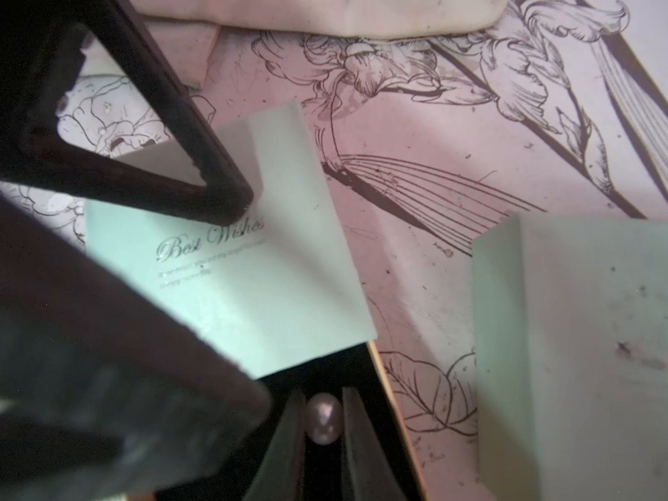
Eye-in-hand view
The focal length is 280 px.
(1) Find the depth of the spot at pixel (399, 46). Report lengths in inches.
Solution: 6.4
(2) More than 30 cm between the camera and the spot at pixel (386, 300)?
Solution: nope
